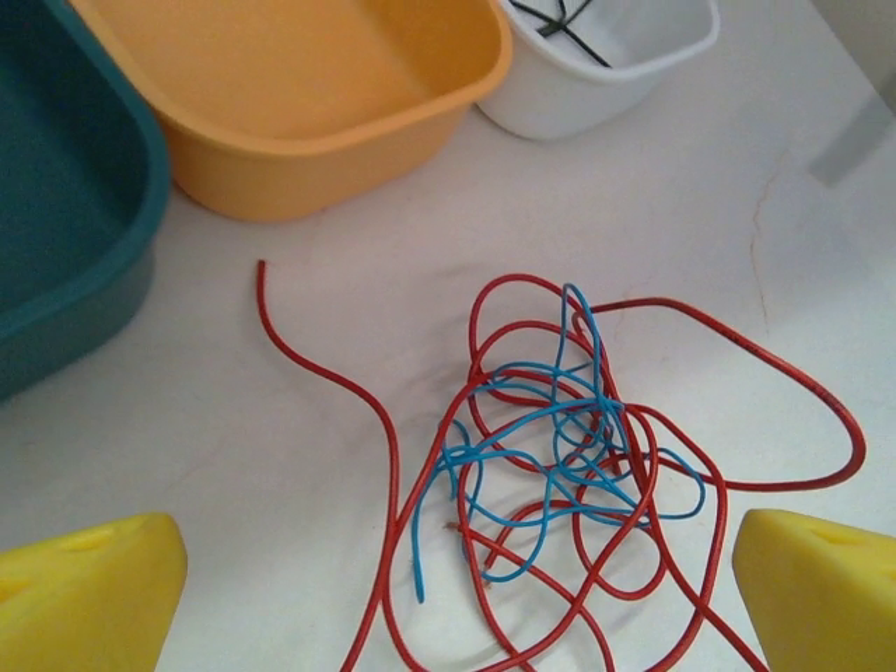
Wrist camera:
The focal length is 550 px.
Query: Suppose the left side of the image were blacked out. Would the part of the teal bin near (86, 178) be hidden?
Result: yes
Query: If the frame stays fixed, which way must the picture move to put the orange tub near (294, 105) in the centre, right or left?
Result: right
